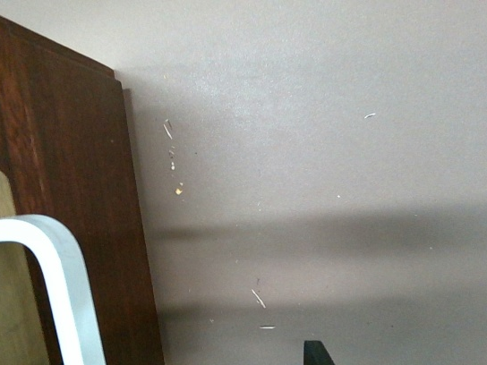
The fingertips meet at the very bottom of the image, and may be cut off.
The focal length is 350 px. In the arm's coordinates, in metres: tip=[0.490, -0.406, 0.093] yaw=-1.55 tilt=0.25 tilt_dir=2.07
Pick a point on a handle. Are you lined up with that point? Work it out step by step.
Handle: pixel (69, 303)
Where the gripper would land: (241, 272)
Error right in the image ≈ -0.028 m
Error up in the image ≈ 0.045 m (measured in the arm's xy plane; from this camera angle, the point appears below the landing spot)
Image right, in the arm's axes = (cos(yaw), sin(yaw)) = (cos(-1.55), sin(-1.55)) = (0.021, -1.000)
Image up, in the arm's axes = (-sin(yaw), cos(yaw)) = (1.000, 0.021)
Move = error right × image right + error up × image up = -0.028 × (0.021, -1.000) + 0.045 × (1.000, 0.021) = (0.044, 0.029) m
New position = tip + move = (0.490, -0.406) + (0.044, 0.029) = (0.534, -0.377) m
Length of the move = √(0.044² + 0.029²) = 0.053 m
Lined up (within 0.02 m)? 0.053 ≥ 0.02, so no
